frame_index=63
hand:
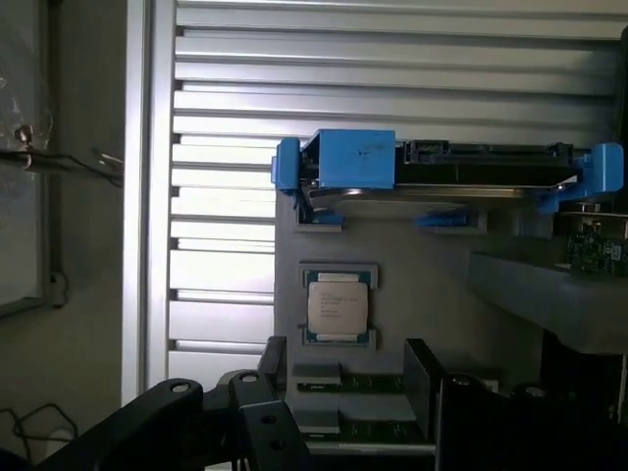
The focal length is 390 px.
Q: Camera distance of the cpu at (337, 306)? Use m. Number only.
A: 0.274
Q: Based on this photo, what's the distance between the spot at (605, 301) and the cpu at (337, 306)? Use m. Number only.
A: 0.160
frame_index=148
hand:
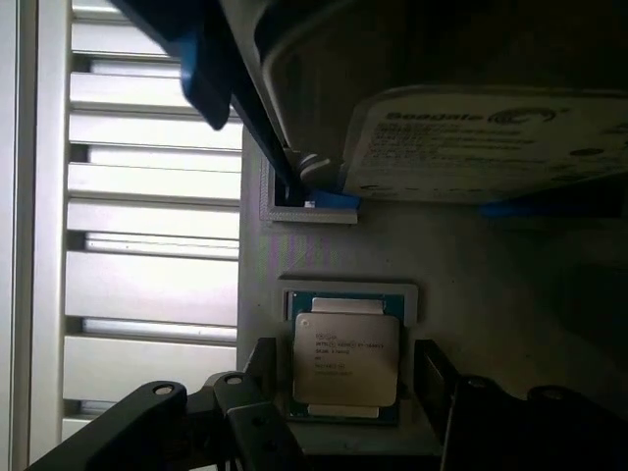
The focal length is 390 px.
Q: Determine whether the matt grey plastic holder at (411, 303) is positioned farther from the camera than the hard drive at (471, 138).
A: Yep
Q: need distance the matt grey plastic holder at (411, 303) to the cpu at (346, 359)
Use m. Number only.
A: 0.034
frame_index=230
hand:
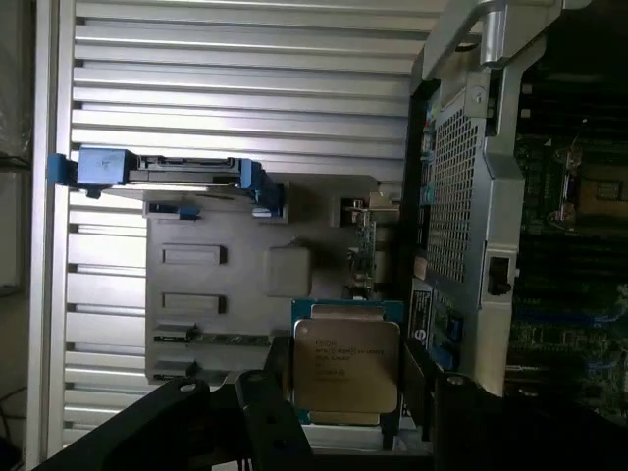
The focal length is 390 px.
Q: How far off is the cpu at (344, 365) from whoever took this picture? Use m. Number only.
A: 0.140
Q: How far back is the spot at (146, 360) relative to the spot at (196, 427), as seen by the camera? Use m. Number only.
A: 0.276
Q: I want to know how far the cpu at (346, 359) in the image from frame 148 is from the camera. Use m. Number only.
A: 0.154
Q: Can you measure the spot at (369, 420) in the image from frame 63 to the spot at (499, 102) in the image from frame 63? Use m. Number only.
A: 0.257
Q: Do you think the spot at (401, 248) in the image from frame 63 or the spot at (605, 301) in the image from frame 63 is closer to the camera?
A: spot at (605, 301) in the image from frame 63
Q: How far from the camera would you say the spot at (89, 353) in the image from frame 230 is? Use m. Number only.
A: 0.381
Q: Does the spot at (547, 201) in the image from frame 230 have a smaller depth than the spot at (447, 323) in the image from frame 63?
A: Nope
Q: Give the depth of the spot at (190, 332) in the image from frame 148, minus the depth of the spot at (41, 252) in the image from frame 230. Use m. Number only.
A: -0.200
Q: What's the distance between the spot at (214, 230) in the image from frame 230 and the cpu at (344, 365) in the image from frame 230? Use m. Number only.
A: 0.253
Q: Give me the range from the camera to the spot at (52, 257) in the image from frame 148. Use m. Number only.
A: 0.176
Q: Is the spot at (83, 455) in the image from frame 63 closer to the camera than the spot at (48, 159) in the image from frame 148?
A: Yep
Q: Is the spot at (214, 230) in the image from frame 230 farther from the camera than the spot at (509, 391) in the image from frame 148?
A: Yep
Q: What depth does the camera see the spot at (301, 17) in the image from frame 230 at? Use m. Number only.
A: 0.361
